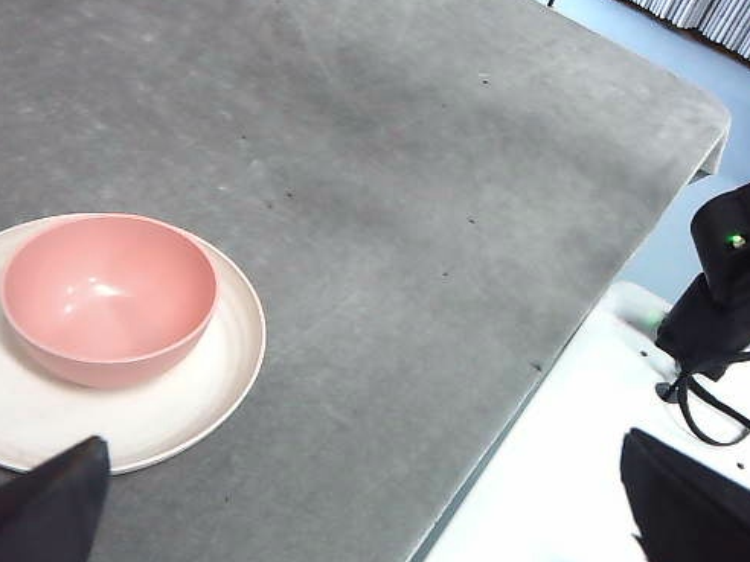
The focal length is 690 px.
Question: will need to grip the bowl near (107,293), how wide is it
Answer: about 0.122 metres

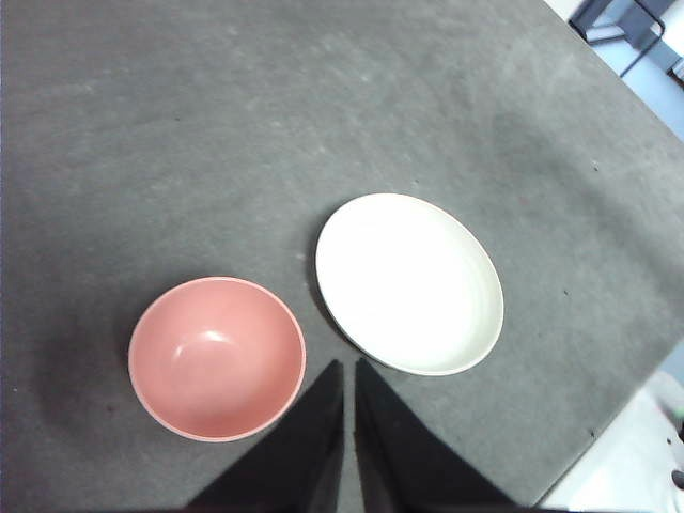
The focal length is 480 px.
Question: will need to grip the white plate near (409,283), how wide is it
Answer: about 0.203 metres

